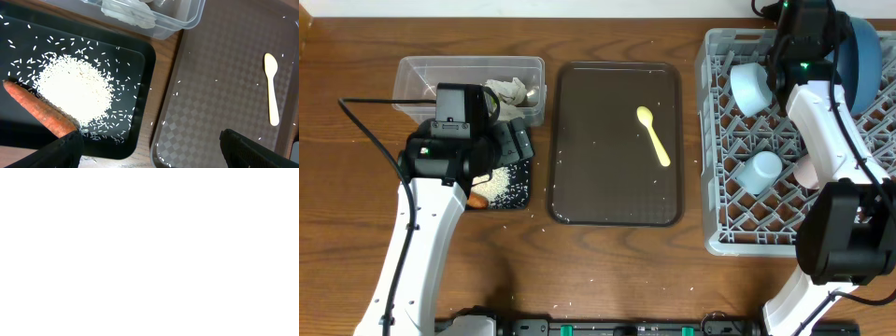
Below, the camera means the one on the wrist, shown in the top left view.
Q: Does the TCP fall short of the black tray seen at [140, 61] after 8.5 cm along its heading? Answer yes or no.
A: Yes
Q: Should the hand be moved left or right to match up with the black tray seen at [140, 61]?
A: left
